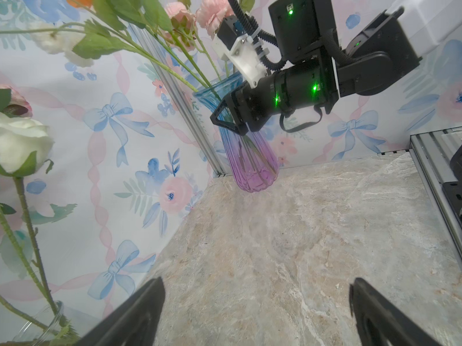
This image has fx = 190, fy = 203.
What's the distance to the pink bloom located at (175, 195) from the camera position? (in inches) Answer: 28.3 inches
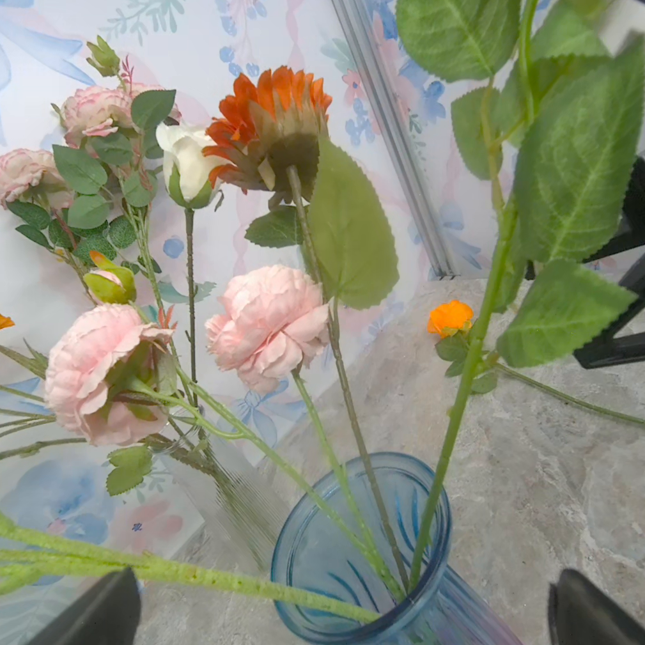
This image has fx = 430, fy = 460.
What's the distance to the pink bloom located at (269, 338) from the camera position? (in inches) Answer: 9.5 inches
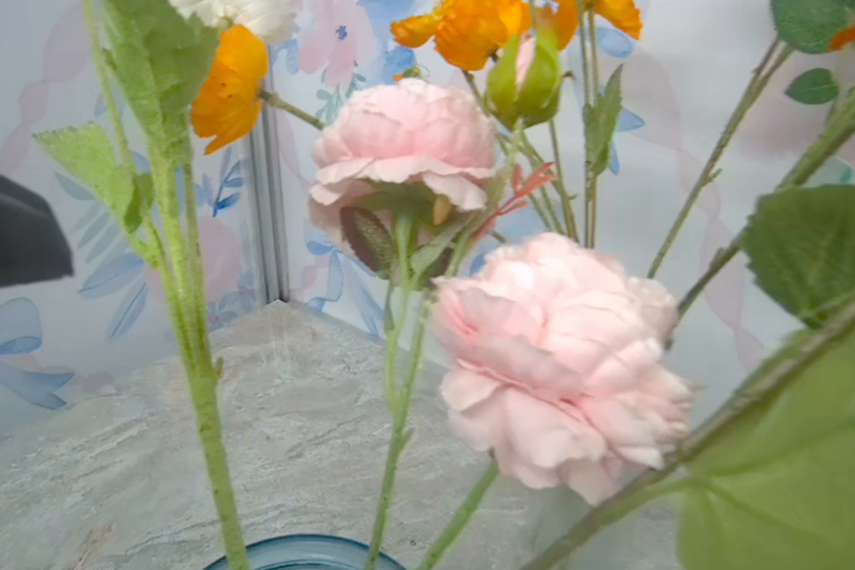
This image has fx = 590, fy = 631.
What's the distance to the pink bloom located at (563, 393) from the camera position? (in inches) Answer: 5.9 inches
